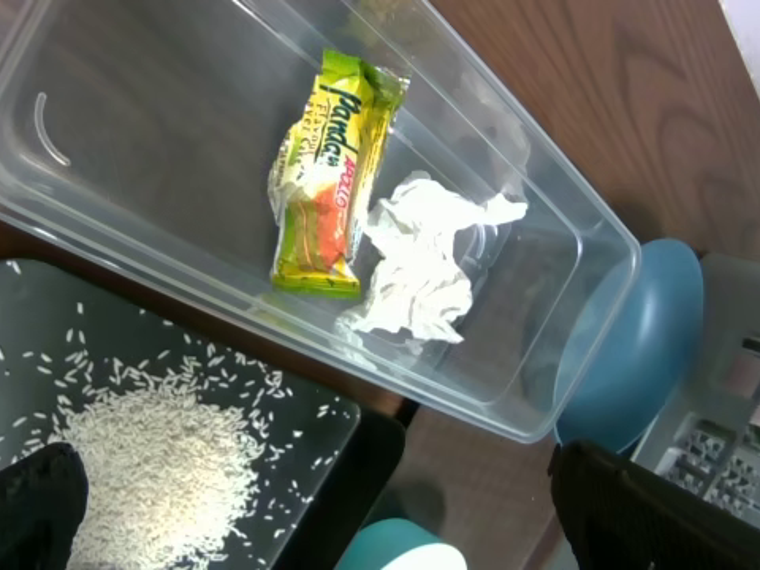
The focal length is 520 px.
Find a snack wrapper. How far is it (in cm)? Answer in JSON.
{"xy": [326, 165], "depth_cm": 24.9}
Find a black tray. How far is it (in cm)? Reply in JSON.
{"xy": [10, 311], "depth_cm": 23.7}
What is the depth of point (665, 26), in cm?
41.4
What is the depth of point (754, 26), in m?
0.44
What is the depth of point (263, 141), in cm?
27.7
